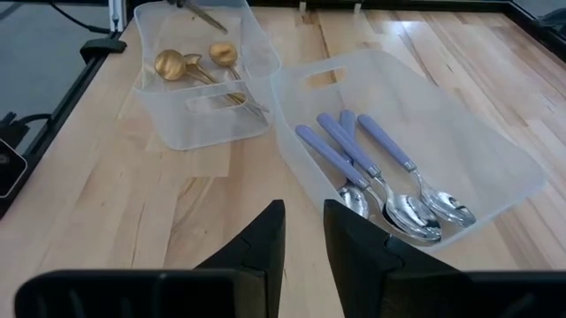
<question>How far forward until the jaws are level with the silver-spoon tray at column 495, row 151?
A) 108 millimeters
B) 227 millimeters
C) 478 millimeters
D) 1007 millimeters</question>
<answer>B</answer>
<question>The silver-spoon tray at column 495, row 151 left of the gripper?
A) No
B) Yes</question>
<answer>A</answer>
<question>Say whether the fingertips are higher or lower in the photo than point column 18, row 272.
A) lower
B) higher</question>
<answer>B</answer>
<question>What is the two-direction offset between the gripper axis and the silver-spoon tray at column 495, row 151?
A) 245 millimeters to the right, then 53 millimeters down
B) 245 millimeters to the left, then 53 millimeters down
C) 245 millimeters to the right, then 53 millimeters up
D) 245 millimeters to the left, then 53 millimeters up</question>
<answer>A</answer>
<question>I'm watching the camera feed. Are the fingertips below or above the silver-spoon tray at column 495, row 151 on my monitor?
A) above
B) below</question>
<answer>B</answer>
